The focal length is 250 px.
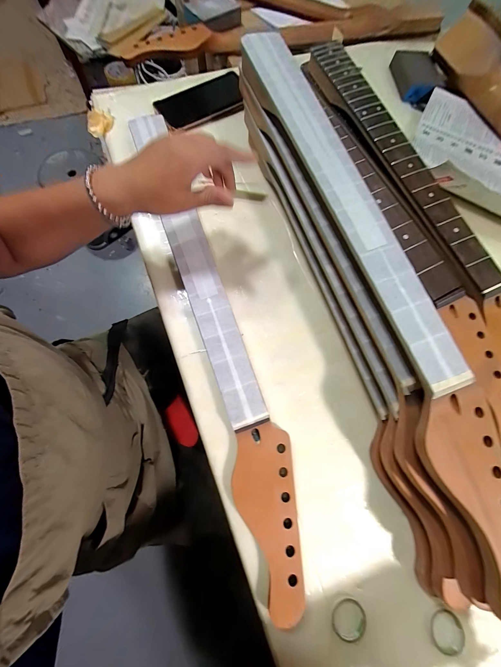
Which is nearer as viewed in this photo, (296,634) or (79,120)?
(296,634)

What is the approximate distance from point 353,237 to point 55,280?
52.93 inches

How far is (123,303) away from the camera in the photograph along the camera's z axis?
114.2 centimetres

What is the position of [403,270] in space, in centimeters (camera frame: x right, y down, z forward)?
(15.0, -6.1, 24.1)

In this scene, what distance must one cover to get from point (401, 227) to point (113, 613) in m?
1.325

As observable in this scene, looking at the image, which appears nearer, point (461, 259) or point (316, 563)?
point (316, 563)

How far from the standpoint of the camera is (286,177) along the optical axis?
33.6 centimetres

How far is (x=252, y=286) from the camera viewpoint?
0.348 meters

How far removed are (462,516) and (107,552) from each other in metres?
0.457

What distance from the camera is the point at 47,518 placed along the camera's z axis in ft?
0.566

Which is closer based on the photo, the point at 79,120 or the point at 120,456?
the point at 120,456

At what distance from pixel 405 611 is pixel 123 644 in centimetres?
104.1

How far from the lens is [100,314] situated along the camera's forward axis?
1.117m

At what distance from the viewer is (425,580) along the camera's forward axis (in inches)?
9.91

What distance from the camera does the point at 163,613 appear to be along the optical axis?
2.747 feet

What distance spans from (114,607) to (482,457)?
118.6 centimetres

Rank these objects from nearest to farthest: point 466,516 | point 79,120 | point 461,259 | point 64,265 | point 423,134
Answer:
point 466,516 < point 461,259 < point 423,134 < point 64,265 < point 79,120

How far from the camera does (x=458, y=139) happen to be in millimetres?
420

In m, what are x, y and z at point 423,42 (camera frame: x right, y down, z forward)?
(0.358, -0.601, 0.510)

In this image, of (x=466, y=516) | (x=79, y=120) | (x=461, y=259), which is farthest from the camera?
(x=79, y=120)

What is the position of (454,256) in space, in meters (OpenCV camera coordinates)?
(0.263, -0.100, 0.319)

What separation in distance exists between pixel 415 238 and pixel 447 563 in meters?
0.351

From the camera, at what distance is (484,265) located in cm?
31.9
